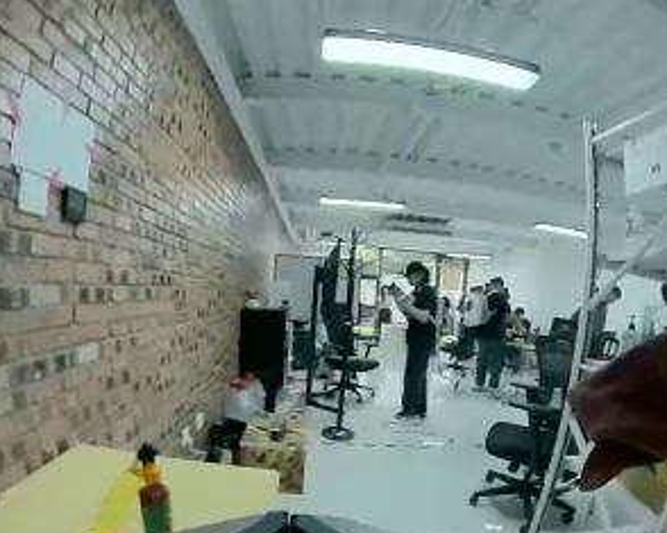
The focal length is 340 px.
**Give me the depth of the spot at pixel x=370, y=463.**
about 7 ft

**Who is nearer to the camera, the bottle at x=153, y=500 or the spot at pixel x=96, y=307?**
the bottle at x=153, y=500

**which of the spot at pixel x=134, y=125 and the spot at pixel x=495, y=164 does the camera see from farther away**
the spot at pixel x=495, y=164

